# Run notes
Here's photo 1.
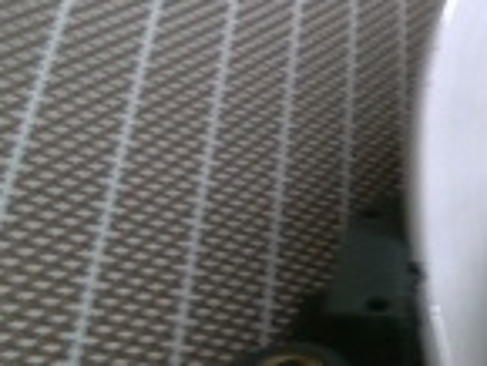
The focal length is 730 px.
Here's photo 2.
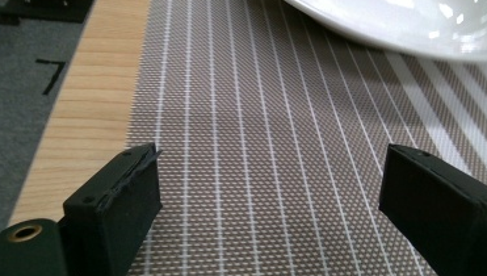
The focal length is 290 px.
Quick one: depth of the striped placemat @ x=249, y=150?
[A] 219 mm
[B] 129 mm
[B] 129 mm
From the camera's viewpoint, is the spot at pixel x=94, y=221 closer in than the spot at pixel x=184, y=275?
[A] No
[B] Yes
[B] Yes
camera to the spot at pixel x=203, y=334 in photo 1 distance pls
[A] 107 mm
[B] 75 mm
[A] 107 mm
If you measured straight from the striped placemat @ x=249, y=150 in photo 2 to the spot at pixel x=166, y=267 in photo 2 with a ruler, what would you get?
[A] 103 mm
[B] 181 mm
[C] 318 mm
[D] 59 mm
[D] 59 mm
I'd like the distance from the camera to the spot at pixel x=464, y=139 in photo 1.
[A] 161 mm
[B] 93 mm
[B] 93 mm
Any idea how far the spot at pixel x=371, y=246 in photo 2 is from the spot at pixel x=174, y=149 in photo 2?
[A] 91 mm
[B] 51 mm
[A] 91 mm
